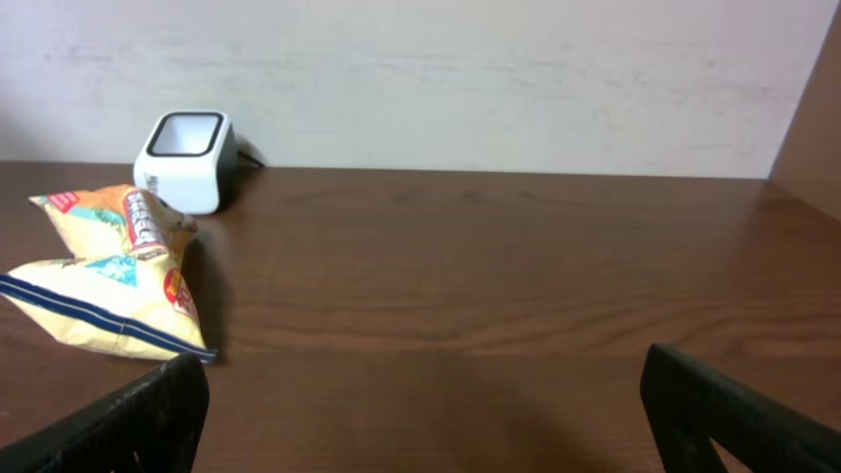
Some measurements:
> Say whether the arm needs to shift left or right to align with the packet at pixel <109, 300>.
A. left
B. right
A.
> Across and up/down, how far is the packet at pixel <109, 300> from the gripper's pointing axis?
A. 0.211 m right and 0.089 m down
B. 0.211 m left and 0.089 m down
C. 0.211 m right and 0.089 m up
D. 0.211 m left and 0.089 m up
B.
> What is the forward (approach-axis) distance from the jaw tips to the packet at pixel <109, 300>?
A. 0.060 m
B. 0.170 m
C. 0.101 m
B.
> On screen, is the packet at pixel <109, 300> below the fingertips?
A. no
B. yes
A.
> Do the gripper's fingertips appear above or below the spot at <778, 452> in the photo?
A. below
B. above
B.
